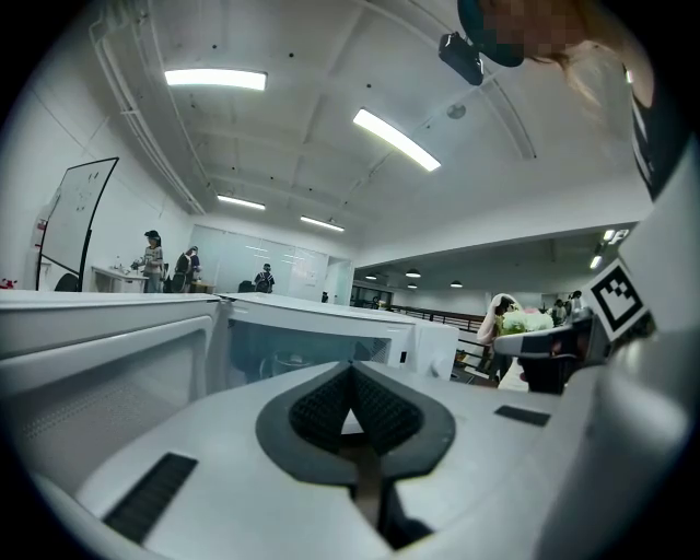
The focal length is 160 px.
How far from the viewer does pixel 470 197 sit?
7.829 feet

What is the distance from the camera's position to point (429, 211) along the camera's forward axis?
3243 millimetres

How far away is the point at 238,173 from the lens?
133.72 inches

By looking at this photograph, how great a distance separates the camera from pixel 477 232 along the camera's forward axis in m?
2.31

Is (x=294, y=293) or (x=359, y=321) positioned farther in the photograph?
(x=294, y=293)

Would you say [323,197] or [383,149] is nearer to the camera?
[383,149]

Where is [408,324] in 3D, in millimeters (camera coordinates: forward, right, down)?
(296, 111, 84)

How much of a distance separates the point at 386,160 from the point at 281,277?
388.3cm

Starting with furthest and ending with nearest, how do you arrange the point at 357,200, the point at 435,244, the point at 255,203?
the point at 357,200
the point at 255,203
the point at 435,244

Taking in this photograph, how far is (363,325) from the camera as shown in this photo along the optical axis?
0.27 meters

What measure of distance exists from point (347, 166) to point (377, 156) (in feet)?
2.35

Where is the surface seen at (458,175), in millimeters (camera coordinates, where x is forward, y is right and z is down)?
(2552, 2128, -2041)

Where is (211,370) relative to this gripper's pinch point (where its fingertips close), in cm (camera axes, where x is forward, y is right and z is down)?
(7.5, -21.3, 8.1)

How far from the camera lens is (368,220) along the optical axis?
16.306ft

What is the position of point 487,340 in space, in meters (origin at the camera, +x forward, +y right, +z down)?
(0.752, 0.788, 0.348)

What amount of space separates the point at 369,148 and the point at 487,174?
2.17 metres

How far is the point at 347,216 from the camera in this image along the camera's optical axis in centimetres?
489.4

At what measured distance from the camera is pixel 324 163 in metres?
3.12

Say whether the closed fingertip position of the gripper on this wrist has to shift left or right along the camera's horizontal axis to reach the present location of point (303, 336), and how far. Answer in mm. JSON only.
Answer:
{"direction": "left", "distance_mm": 91}

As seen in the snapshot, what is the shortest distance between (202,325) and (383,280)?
5.50 m

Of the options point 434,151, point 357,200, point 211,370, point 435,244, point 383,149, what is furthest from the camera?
point 357,200

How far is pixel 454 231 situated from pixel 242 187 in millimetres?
5330

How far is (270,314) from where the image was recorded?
0.23 m

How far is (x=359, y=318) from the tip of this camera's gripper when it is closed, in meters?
0.16

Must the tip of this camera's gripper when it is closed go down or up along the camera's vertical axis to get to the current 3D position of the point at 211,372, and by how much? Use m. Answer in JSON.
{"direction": "down", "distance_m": 0.085}

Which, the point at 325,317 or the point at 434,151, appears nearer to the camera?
the point at 325,317

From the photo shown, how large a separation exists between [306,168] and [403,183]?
87.07 inches
